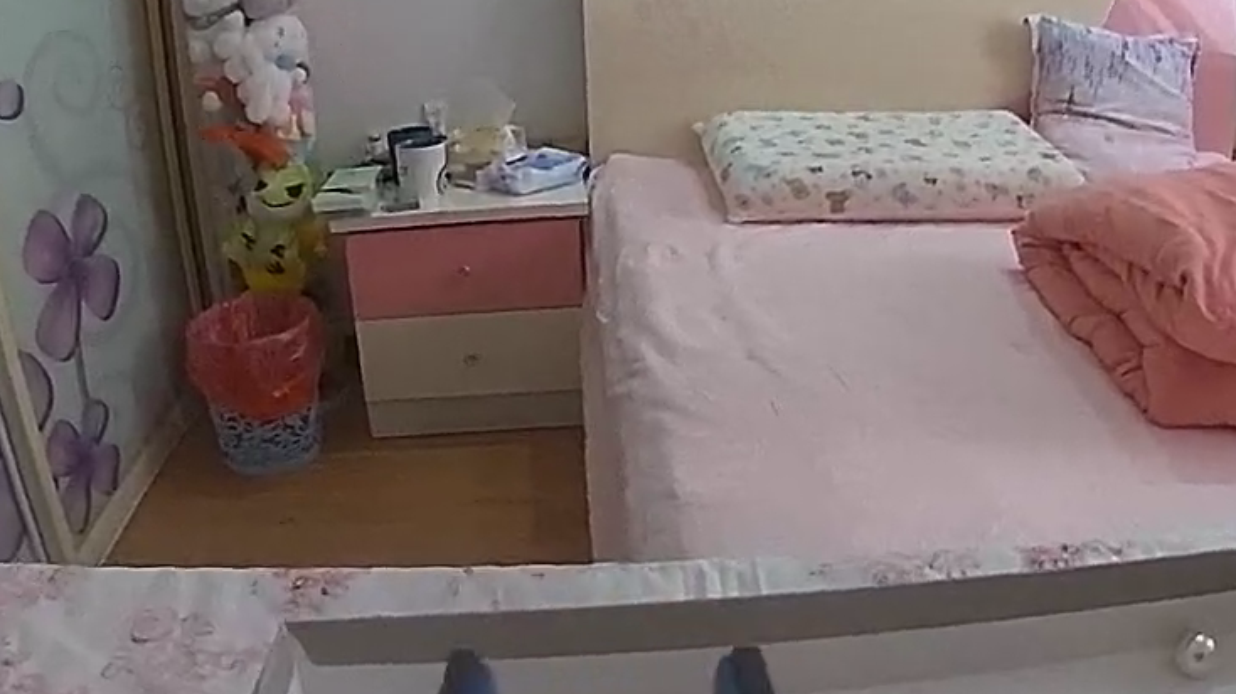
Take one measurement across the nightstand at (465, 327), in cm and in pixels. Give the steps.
True size ~ 45.7 cm
Opposite edges: (456, 189), (472, 429)
Size in the image = sqrt((472 - 456)**2 + (429 - 189)**2) = 241 px
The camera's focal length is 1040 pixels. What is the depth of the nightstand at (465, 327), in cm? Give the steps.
Distance from the camera = focal length * true size / size in the image = 1040 * 45.7 / 241 = 197.2 cm
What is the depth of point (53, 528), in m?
1.474
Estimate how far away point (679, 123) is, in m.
2.002
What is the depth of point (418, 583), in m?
0.339
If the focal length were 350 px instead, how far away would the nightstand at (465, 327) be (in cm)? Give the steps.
Distance from the camera = focal length * true size / size in the image = 350 * 45.7 / 241 = 66.4 cm
